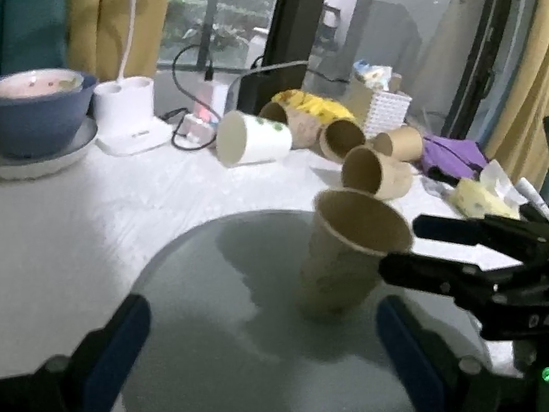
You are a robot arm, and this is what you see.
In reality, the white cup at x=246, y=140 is 2.2 in wide.
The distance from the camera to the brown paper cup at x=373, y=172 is 15.8 in.
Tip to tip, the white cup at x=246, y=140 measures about 3.9 in.
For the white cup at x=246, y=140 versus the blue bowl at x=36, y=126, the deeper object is the white cup.
